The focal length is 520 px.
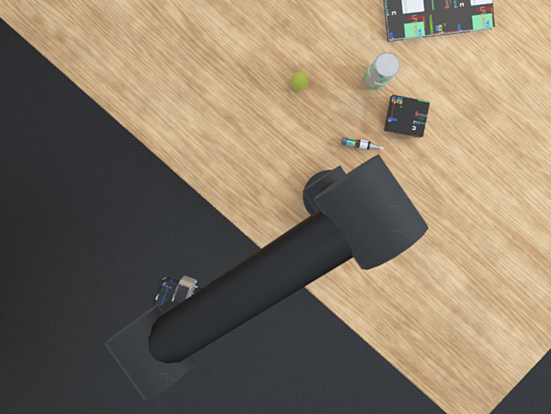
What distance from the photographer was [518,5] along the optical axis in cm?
116.7

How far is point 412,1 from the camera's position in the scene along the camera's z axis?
3.779 feet

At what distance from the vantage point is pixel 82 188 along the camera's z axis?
186.5 cm

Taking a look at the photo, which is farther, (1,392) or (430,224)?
(1,392)

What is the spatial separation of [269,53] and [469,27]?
1.452 ft

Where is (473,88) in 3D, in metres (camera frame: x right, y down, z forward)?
(0.445, -0.265, 1.178)

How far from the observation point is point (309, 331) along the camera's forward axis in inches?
73.78

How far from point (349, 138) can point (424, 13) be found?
31.6cm

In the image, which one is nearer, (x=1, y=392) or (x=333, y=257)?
(x=333, y=257)

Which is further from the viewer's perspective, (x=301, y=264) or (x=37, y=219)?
(x=37, y=219)

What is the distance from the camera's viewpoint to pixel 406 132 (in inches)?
45.56

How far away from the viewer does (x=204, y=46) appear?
3.889 ft

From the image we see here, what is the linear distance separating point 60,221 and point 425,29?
138.3cm

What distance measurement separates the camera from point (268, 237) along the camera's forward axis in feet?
3.950

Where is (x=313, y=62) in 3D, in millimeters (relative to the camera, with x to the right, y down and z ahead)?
(86, -325, 1182)

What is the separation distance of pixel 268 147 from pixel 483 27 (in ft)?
1.771

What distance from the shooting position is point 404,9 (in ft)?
3.783
